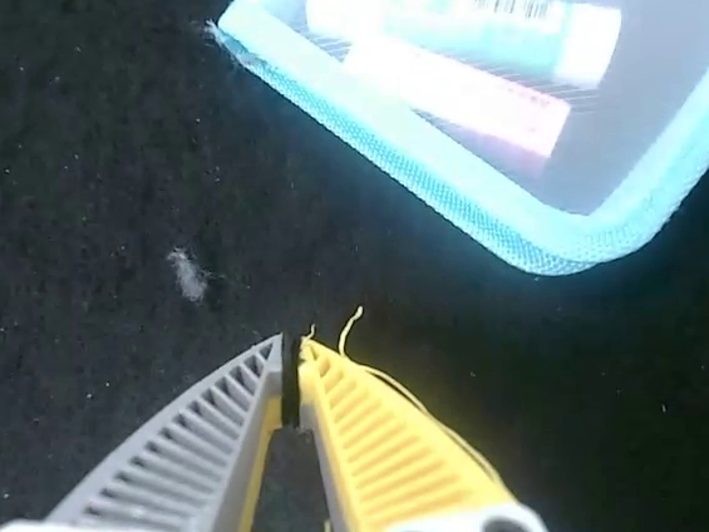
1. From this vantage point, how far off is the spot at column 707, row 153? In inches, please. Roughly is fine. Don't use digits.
Six inches
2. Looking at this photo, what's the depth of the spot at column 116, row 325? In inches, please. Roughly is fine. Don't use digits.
Seven inches
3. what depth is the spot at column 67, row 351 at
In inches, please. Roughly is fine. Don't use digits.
Seven inches
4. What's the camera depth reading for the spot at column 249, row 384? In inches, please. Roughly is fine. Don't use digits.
Four inches
